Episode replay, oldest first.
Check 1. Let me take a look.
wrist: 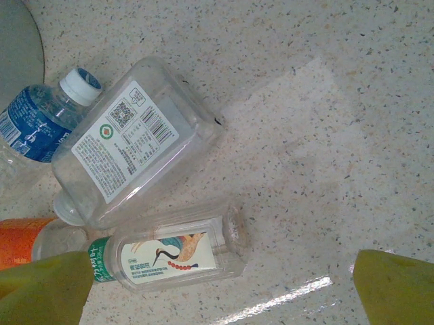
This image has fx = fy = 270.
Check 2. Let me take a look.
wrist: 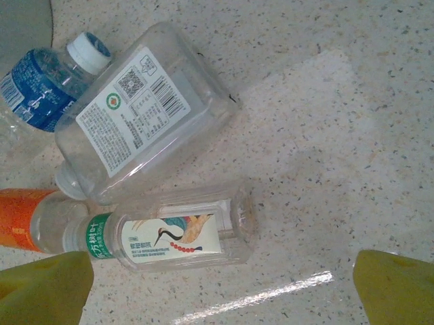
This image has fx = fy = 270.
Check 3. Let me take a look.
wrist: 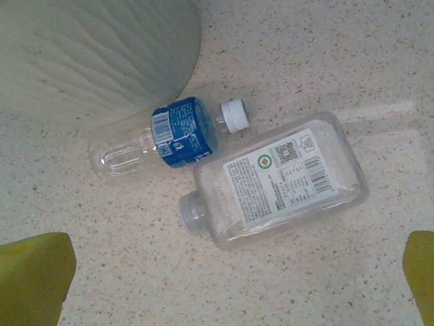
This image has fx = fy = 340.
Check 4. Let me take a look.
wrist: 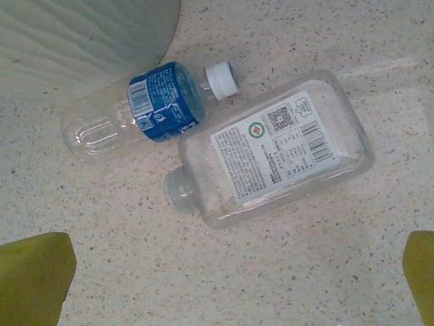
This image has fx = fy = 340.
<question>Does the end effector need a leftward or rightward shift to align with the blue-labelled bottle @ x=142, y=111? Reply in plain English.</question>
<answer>Left, judging by the image.</answer>
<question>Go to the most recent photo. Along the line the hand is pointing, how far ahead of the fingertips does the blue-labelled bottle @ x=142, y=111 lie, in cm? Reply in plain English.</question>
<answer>About 18.4 cm, forward only.</answer>
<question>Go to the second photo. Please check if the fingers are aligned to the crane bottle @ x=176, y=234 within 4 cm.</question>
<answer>no</answer>
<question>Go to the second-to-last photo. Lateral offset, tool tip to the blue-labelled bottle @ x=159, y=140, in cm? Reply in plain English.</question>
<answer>7.1 cm to the left or so.</answer>
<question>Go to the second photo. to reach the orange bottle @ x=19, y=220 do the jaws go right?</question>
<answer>no</answer>
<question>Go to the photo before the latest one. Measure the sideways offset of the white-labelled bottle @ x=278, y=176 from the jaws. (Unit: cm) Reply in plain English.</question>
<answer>About 3.7 cm to the right.</answer>
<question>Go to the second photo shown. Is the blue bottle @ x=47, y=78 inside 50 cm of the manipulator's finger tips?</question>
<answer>yes</answer>
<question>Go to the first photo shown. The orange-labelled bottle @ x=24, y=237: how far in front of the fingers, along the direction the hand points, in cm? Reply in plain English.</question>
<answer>About 11.3 cm, forward only.</answer>
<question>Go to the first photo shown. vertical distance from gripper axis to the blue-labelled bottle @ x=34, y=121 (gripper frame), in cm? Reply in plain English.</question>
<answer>Should be 0.6 cm up.</answer>
